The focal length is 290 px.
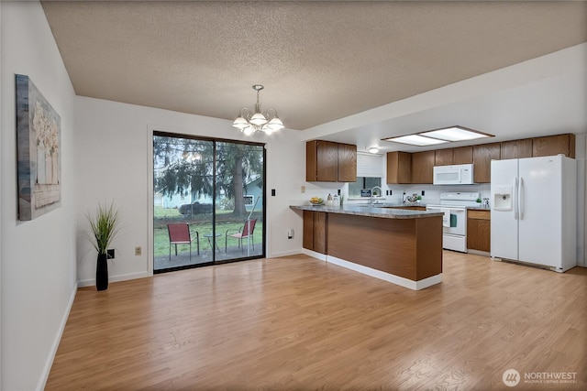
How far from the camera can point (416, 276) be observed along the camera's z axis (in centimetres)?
341

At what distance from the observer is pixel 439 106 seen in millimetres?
3057

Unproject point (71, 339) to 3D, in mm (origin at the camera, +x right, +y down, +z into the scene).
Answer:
(-1768, 1145, 2270)

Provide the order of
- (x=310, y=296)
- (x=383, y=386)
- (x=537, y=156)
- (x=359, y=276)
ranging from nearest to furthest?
1. (x=383, y=386)
2. (x=310, y=296)
3. (x=359, y=276)
4. (x=537, y=156)

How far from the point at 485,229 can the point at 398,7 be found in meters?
4.67

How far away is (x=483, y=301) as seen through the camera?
3.04m

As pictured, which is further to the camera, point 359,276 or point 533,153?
point 533,153

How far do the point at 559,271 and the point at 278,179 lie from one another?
4.41m

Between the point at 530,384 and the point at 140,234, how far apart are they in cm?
416

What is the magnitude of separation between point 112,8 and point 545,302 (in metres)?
4.60

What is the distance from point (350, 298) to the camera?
3141mm

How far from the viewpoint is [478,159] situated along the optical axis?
5.45 metres

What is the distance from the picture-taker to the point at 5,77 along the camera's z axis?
124 centimetres

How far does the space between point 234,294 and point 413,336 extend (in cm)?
189

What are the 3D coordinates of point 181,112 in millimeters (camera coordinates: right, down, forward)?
(-1625, -1207, 4129)

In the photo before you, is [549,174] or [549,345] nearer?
[549,345]

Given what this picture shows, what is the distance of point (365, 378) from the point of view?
181 centimetres

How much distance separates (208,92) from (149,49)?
98cm

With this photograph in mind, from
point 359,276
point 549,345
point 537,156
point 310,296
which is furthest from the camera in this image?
point 537,156

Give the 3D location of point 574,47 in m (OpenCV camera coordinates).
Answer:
(2.13, -1.13, 2.17)

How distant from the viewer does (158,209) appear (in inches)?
160

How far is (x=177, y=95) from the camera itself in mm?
3404

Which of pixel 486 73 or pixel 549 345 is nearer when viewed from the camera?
pixel 549 345
